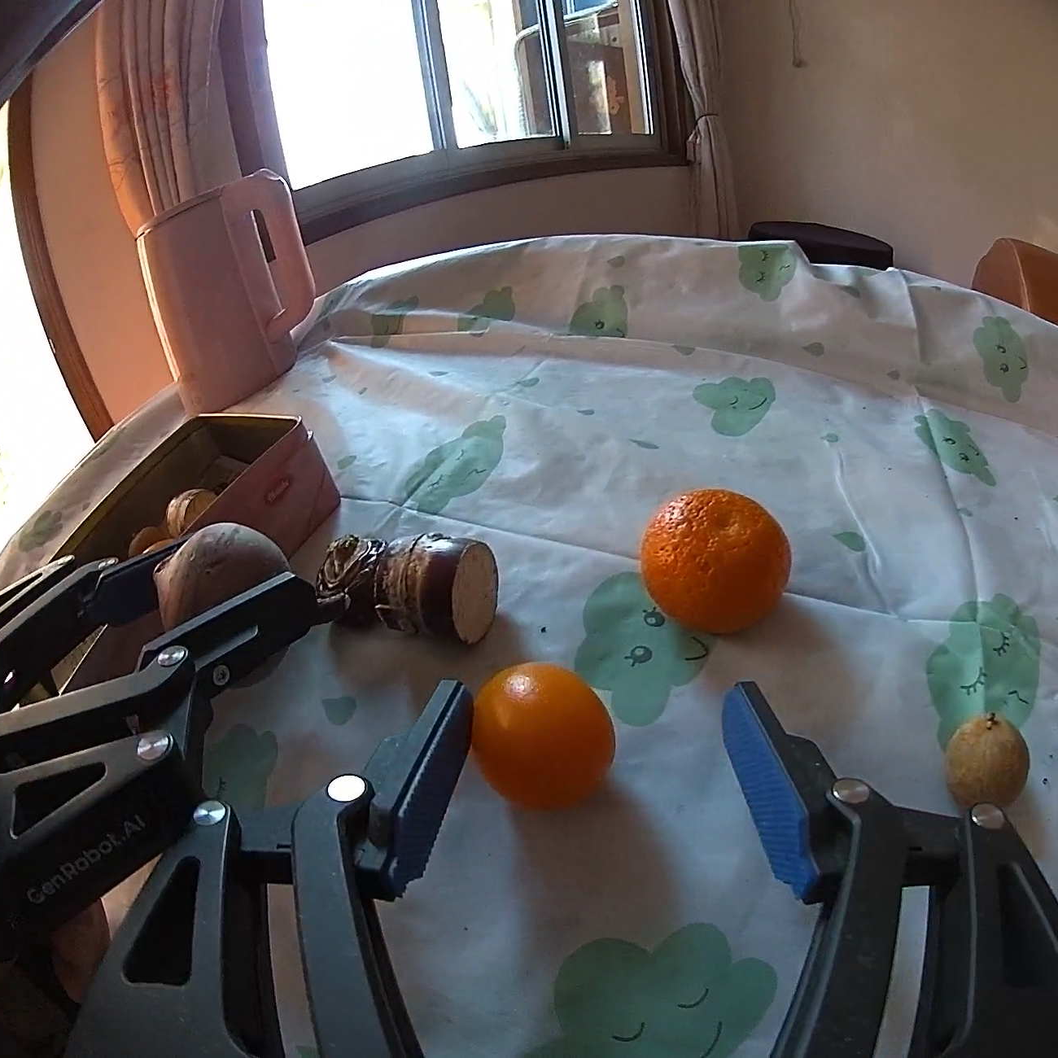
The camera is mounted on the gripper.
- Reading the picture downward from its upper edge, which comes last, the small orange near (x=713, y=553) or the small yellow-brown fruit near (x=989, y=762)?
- The small yellow-brown fruit
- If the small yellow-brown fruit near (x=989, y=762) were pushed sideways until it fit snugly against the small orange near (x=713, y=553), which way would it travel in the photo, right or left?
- Left
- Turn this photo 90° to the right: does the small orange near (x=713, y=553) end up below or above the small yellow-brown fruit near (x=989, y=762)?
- Above
